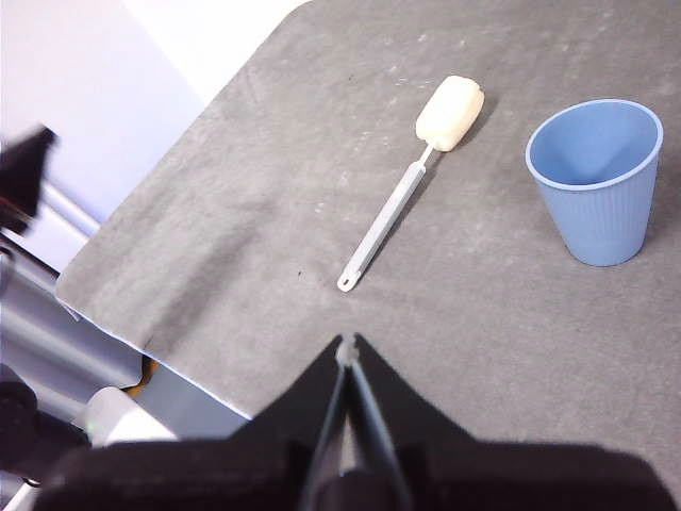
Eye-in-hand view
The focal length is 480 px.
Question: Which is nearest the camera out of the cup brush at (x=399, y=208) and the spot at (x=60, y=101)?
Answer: the cup brush at (x=399, y=208)

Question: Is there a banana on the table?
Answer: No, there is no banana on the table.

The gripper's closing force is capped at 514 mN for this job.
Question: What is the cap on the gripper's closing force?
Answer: 514 mN

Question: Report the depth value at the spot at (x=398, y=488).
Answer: 2.9in

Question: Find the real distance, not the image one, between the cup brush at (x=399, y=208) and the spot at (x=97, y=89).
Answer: 44.4in

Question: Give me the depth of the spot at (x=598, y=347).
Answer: 13.5in

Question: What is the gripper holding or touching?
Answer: The gripper is not holding or touching anything.

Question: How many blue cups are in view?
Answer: There is one blue cup in view.

